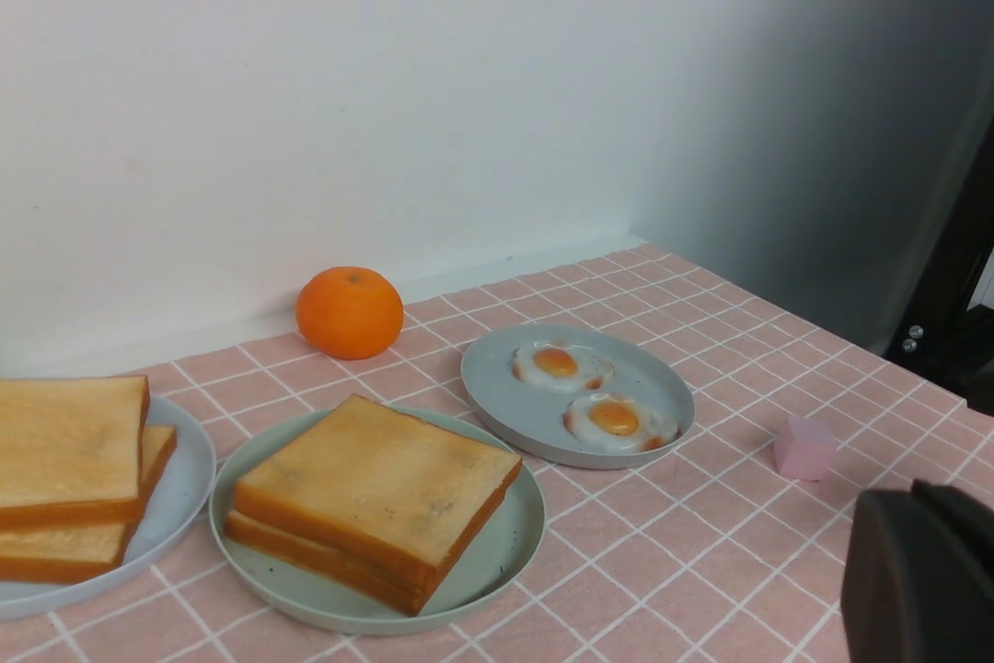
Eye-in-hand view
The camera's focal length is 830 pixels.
For a grab at the centre of this view, which way would the grab be too far relative to the pale pink block at (803,445), right or left? Format: JSON
=> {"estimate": "left"}
If a sheet were pulled sideways across the picture so it covered the fried egg at (611,422) before the toast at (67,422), which side would it come from, left or right? Format: JSON
=> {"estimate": "right"}
If the arm picks up the pale pink block at (803,445) and sets it down on the toast, is its sideways motion in the image leftward? Format: JSON
=> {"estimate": "yes"}
